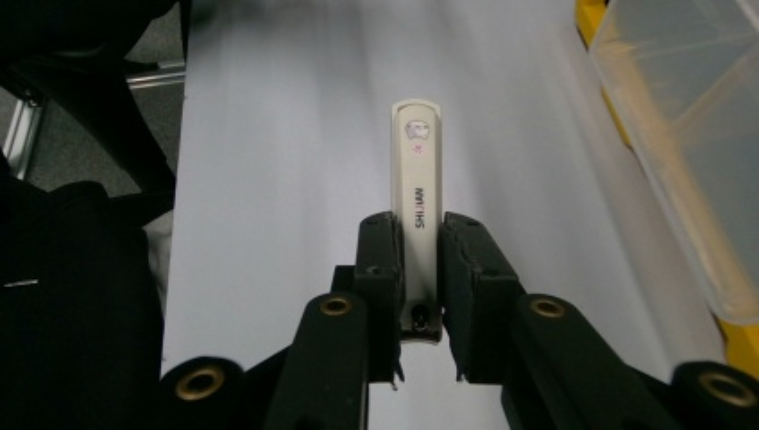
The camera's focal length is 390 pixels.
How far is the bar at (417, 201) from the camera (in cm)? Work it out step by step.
True size ≈ 5.7 cm
Edge pixels: (415, 99), (420, 339)
Size in pixels = √((420 − 415)² + (339 − 99)²) = 240 px
Depth = focal length × true size / size in pixels = 390 × 5.7 / 240 = 9.3 cm
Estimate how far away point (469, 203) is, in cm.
26.5
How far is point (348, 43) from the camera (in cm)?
32.9
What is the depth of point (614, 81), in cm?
27.1
